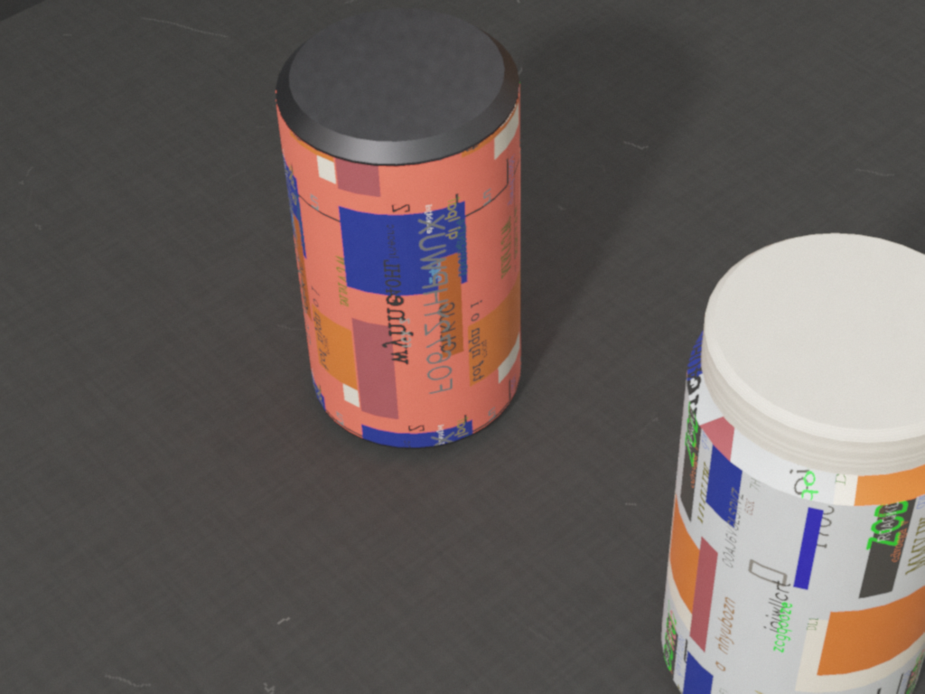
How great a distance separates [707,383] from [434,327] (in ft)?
0.39

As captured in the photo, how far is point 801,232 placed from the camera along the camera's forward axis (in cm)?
59.8

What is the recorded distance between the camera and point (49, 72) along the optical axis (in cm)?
67.1

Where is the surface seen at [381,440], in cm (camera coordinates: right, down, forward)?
(-2.5, 2.8, 53.0)

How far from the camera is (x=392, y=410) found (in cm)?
51.9

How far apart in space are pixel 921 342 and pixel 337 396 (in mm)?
201

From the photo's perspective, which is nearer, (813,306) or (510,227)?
(813,306)

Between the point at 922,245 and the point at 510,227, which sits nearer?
the point at 510,227

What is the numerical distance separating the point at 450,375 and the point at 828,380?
0.514 feet

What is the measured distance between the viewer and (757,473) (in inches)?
15.12

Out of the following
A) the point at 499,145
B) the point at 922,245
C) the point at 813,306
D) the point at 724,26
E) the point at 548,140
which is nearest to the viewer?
the point at 813,306

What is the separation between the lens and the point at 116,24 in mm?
691

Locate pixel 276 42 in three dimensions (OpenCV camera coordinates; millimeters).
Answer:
(-73, -119, 680)

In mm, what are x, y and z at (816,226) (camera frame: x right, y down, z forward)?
(122, -42, 600)

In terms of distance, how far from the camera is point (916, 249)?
0.59m

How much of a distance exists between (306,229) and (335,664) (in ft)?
0.40

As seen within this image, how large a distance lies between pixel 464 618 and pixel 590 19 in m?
0.29

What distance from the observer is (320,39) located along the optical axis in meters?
0.48

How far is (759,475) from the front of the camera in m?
0.38

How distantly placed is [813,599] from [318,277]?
0.17 meters

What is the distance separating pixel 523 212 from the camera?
0.61m

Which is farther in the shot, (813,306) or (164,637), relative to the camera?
(164,637)

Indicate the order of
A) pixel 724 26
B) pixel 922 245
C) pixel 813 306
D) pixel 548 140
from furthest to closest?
pixel 724 26 → pixel 548 140 → pixel 922 245 → pixel 813 306
